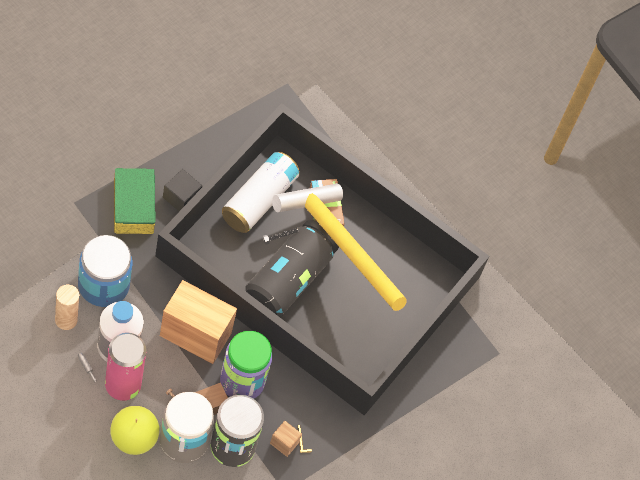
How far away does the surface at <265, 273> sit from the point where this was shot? Roughly 3.17 metres
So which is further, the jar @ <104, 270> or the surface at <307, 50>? The surface at <307, 50>
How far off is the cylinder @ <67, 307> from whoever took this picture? Roughly 3.09 metres
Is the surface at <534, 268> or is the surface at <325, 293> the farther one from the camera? The surface at <534, 268>
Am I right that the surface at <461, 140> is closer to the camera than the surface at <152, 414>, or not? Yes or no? No
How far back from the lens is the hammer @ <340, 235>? Roughly 3.17 metres
